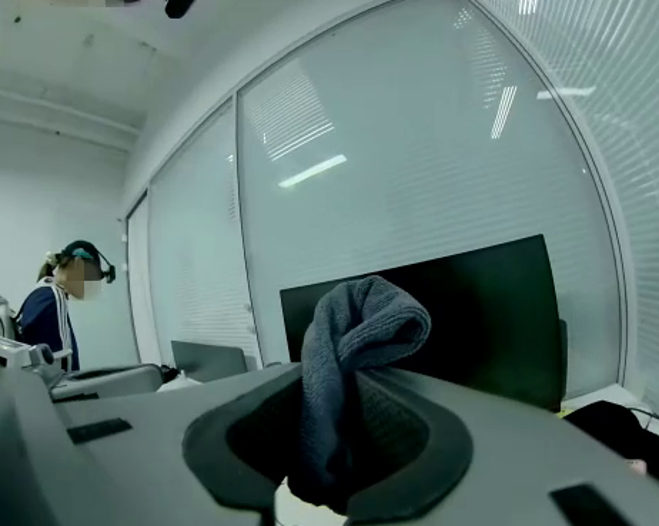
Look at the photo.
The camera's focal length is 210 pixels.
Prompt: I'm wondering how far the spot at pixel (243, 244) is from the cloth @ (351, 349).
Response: 92.5cm.

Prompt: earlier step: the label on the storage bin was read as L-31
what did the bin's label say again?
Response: it said L-31

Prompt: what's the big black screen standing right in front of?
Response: a frosted glass panel

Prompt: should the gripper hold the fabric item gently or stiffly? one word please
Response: gently

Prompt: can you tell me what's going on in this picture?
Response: a dark grey-blue cloth is held up by a black gripper in a white office-like room, with a monitor behind it and a person wearing headgear off to the left.

